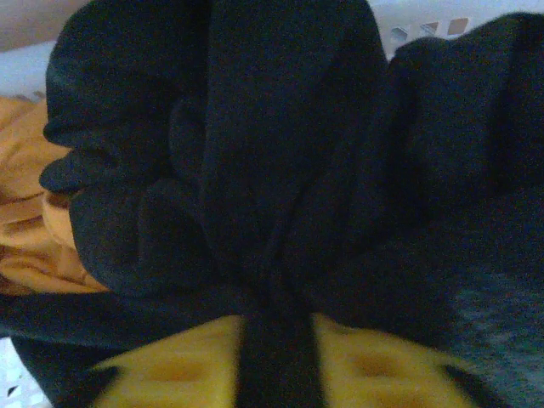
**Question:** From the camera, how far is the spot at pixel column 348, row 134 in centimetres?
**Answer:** I'd say 10.3 cm.

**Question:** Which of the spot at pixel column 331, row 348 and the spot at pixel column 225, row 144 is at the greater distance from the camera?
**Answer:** The spot at pixel column 225, row 144, it's more distant.

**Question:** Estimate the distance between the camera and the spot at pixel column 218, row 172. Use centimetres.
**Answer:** It's roughly 10.1 cm from the lens.

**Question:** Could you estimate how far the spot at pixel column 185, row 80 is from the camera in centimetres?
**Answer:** 11.9 cm, roughly.

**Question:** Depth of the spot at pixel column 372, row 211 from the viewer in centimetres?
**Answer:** Somewhere near 9.3 cm.

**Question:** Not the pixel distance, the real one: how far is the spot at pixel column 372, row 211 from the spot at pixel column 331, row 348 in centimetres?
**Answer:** Straight line: 4.0 cm.

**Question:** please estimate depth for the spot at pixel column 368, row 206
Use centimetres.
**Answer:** The camera is 9.4 cm from the spot at pixel column 368, row 206.

